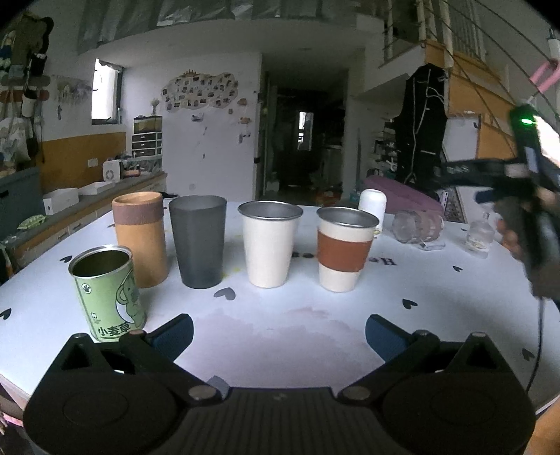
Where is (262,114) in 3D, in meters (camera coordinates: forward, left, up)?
(2.735, 0.193, 1.638)

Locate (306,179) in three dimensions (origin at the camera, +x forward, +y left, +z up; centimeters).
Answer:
(449.2, -48.2, 134.2)

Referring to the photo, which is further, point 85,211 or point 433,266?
point 85,211

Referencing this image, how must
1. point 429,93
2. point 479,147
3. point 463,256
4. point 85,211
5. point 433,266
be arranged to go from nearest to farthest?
point 433,266 → point 463,256 → point 479,147 → point 429,93 → point 85,211

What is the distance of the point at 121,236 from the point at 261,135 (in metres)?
2.973

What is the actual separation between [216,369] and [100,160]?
2.875 m

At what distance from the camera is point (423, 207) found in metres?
0.925

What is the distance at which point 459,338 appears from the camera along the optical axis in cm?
25.4

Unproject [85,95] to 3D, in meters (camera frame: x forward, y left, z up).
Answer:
(1.631, 1.866, 1.549)

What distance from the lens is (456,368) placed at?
2.50 inches

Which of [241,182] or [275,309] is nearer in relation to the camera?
[275,309]

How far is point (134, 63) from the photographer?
204.9 centimetres

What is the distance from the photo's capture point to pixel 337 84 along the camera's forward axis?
10.477ft

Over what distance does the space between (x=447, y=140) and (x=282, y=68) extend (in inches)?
109.43

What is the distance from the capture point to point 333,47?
1.851 metres

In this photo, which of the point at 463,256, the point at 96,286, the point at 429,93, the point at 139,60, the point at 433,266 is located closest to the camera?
the point at 96,286

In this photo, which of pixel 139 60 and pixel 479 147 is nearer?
pixel 479 147

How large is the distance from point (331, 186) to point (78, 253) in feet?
10.158

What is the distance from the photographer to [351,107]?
7.998 feet

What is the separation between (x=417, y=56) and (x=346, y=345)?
1.505 metres

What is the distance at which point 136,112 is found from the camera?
7.902ft

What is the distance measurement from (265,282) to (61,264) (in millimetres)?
363

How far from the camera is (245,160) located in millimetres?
2716
